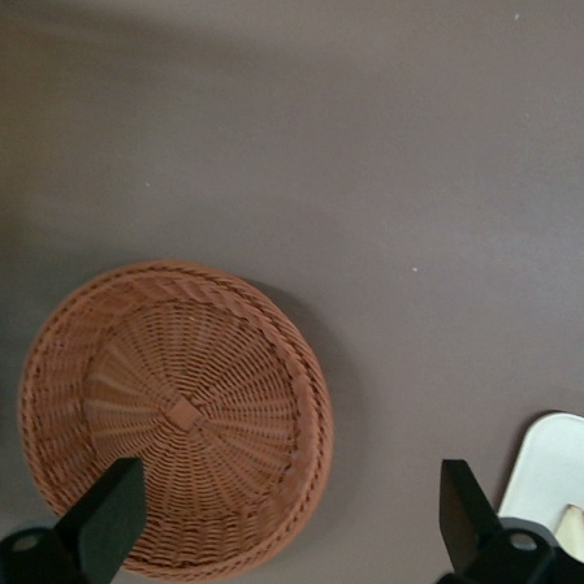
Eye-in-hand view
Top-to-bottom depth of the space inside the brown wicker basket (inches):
1.8 inches
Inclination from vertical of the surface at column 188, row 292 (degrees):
33°
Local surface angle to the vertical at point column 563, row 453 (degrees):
89°
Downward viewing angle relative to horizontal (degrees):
78°
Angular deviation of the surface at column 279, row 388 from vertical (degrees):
86°
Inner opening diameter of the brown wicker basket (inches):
10.7 inches
